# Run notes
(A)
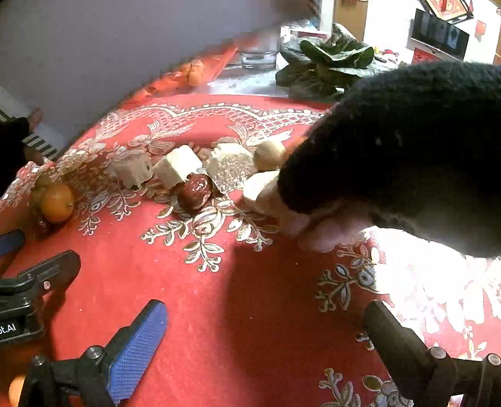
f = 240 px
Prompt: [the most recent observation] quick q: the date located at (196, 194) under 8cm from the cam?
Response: no

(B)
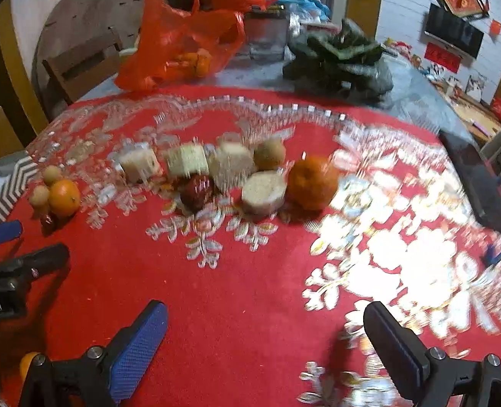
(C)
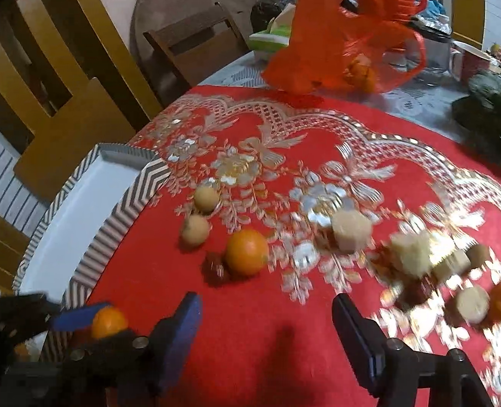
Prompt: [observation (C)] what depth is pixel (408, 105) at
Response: Pixel (408, 105) sits about 26.9cm away.

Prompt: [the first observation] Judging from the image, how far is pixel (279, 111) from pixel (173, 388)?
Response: That's roughly 27.6cm.

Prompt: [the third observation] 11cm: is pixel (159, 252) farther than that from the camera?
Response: yes

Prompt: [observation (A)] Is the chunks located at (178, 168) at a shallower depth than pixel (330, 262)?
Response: no

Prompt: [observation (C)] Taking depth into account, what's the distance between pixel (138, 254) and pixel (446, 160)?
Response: Roughly 35.6cm.

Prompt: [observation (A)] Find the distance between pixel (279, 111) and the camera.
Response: I'd estimate 26.2cm.

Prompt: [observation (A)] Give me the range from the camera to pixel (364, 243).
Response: It's 13.3cm away.

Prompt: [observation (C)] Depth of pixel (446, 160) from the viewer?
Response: Roughly 19.0cm from the viewpoint.

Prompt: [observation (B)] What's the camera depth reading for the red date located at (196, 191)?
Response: Approximately 15.8cm.

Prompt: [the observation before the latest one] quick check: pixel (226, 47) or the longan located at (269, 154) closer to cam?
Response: The longan located at (269, 154) sits closer.

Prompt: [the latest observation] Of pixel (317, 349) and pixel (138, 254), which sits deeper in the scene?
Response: Pixel (138, 254) is deeper.

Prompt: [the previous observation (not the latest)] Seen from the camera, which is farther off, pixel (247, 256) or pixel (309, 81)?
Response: Pixel (309, 81), I'd say.

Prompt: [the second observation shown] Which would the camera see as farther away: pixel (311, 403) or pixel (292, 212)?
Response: It would be pixel (292, 212).

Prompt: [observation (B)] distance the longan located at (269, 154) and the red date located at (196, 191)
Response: I'd say 6.1cm.

